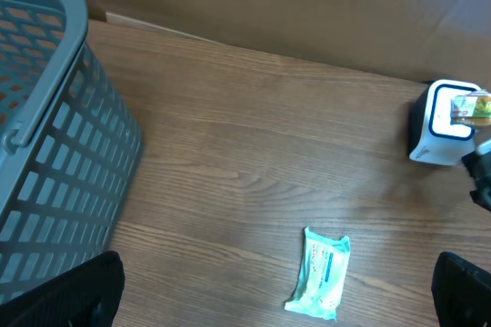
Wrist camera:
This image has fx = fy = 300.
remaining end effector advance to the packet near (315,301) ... 9.0 inches.
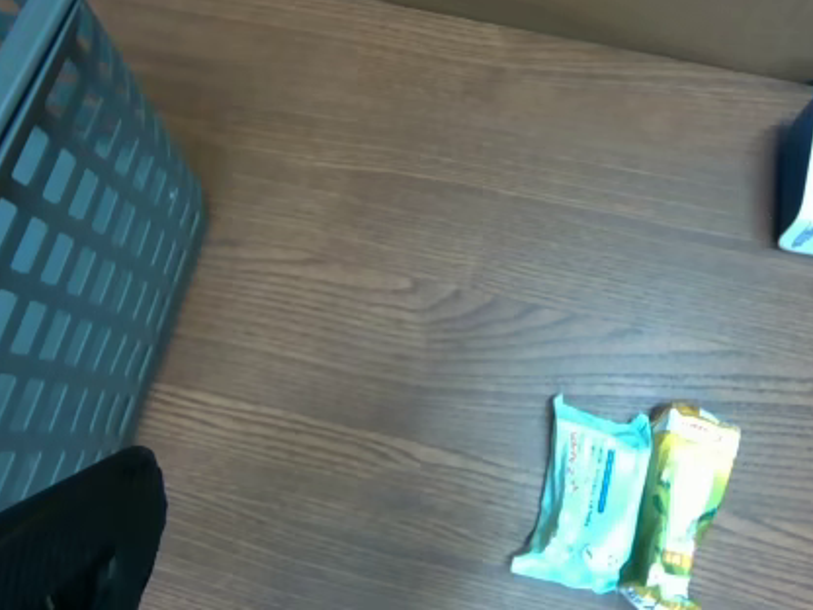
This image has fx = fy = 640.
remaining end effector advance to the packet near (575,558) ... 8.9 inches.
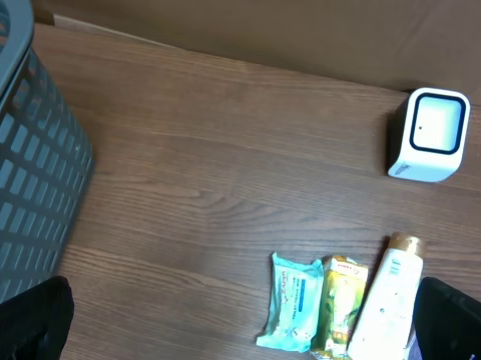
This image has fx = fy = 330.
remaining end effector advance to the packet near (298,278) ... 10.8 inches.
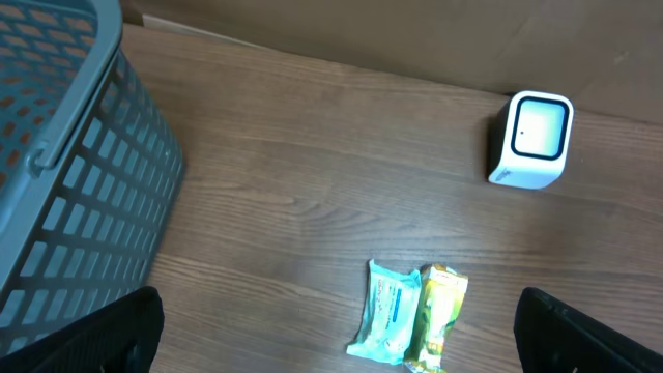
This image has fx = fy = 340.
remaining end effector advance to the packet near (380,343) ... 9.0 inches.
